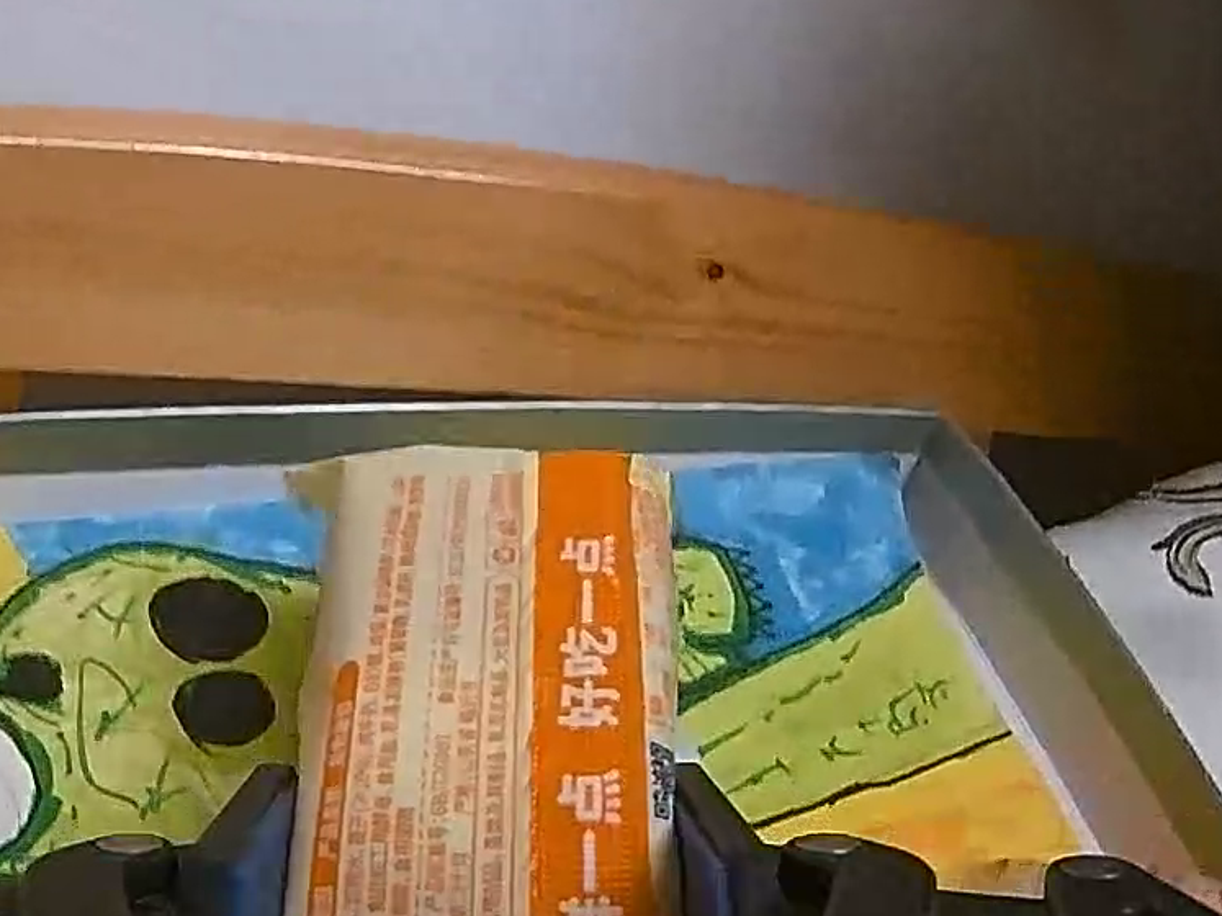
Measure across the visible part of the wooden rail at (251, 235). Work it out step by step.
Real size ≈ 5.7 cm
Opposite edges: (249, 383), (254, 123)
Apparent size = √((254 - 249)² + (383 - 123)²) = 260 px
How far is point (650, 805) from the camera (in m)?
0.134
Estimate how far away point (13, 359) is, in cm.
24.9
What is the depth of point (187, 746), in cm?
23.5
